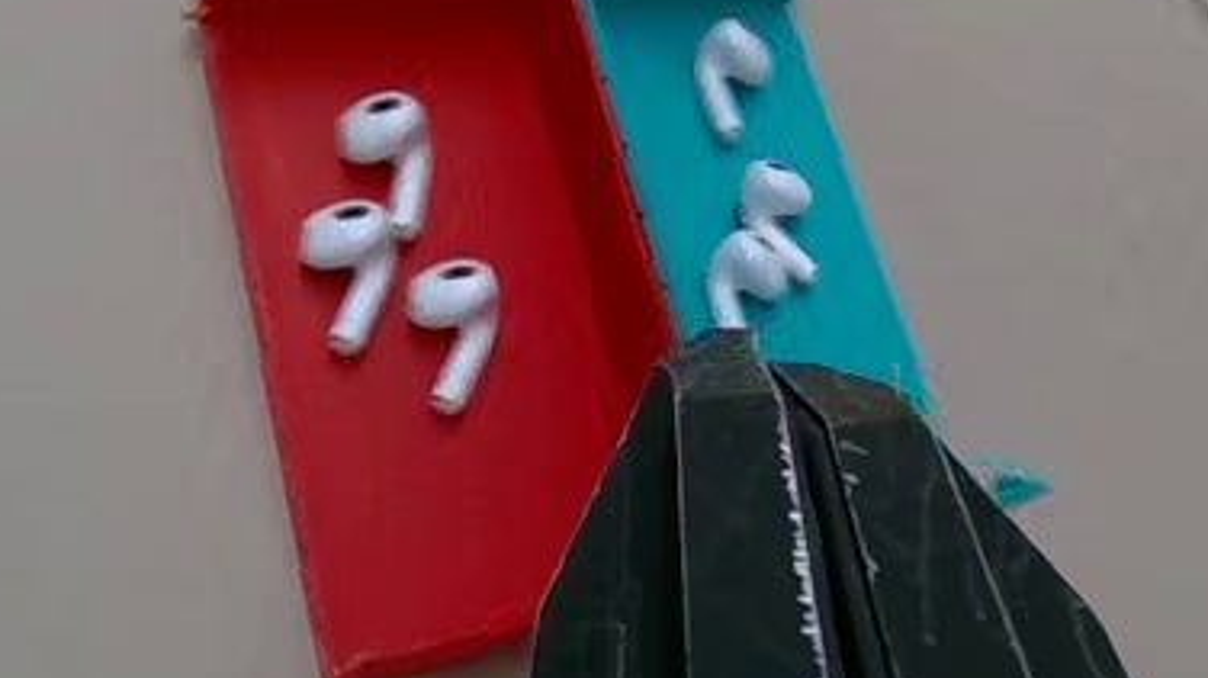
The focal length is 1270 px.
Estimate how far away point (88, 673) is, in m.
0.217
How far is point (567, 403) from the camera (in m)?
0.266
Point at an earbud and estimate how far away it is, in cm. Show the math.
Position in the image: (454, 294)
Edge pixels: (454, 261), (454, 412)
Apparent size = 412 - 261 = 151 px
True size ≈ 3.1 cm
Distance = focal length × true size / apparent size = 1270 × 3.1 / 151 = 26.1 cm
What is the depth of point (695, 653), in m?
0.061
